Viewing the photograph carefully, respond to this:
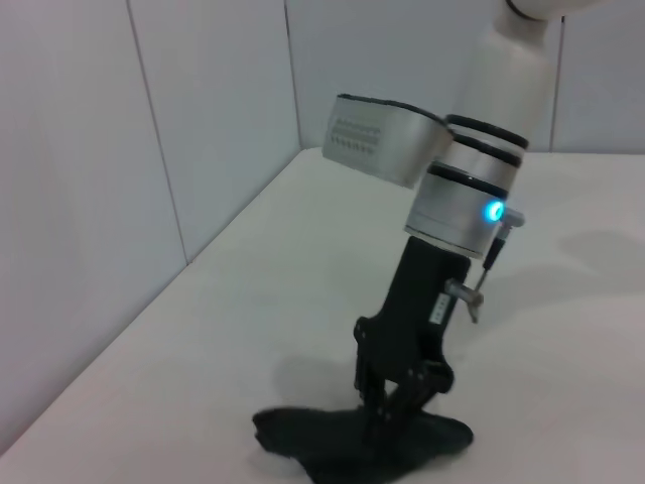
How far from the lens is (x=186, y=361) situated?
1.852 ft

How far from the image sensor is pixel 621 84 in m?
0.83

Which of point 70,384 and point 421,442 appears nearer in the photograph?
point 421,442

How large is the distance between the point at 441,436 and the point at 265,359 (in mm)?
191

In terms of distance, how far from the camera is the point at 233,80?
0.78m

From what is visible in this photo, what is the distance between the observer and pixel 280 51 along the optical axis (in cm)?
90.0

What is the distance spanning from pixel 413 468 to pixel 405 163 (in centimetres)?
21.4

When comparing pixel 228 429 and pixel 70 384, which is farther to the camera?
pixel 70 384

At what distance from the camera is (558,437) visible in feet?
1.48

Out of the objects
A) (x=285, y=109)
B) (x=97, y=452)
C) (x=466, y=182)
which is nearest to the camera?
(x=466, y=182)

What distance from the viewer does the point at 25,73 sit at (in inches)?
18.60

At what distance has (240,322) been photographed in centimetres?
61.1

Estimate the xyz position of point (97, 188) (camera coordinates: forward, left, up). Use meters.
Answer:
(0.563, 0.199, 0.052)

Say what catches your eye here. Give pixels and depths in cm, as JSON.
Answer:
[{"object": "rag", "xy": [362, 443], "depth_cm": 41.2}]

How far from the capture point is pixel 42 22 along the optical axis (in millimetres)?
482

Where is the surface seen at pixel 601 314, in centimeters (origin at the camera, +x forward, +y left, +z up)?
(57.4, -26.4, -6.4)

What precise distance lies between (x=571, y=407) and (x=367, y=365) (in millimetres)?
170

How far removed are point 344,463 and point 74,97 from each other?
0.37m
